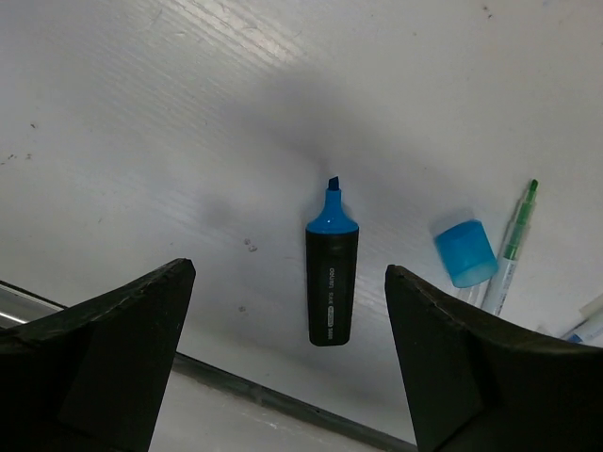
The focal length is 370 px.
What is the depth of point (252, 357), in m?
0.23
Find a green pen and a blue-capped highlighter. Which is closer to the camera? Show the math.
Green pen: pixel (499, 284), depth ~ 21.4 cm
Blue-capped highlighter: pixel (332, 235), depth ~ 18.6 cm
Depths: 18.6 < 21.4
Closer to the camera: blue-capped highlighter
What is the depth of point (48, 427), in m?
0.07
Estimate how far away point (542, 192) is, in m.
0.20
